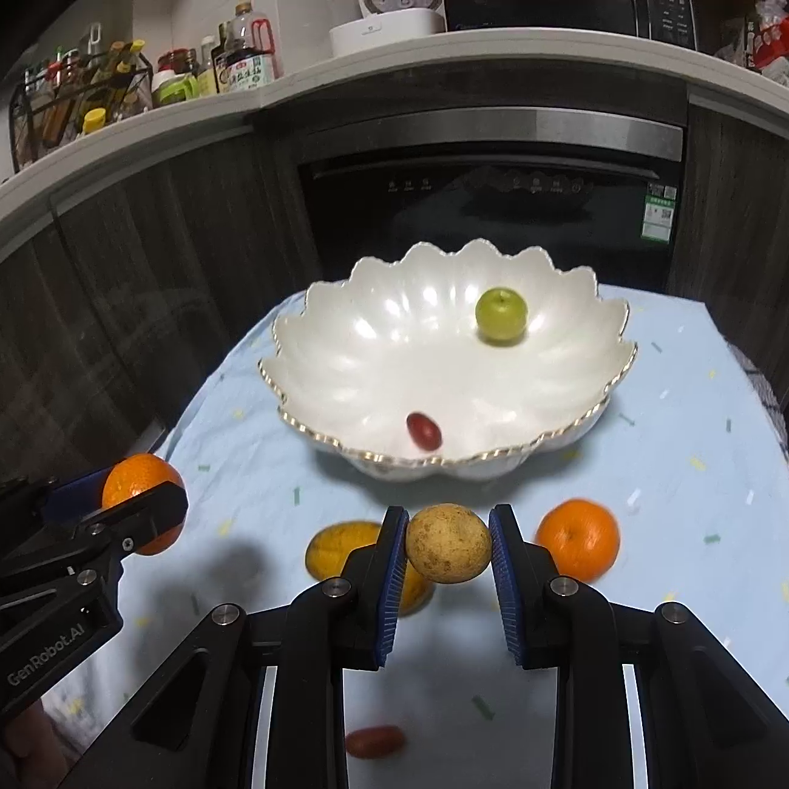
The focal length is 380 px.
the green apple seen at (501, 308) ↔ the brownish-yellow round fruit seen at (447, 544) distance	0.246m
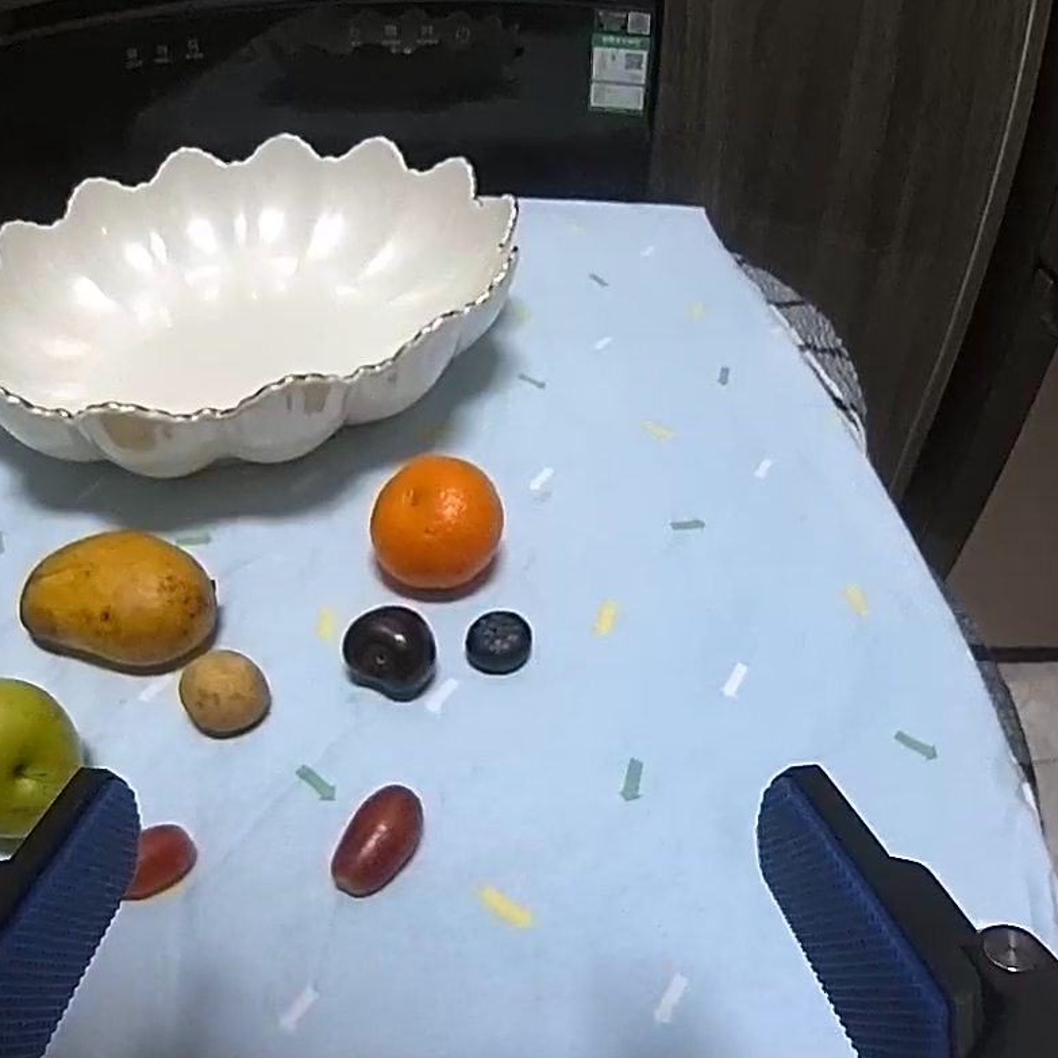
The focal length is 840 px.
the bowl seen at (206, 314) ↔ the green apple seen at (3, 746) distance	0.295m
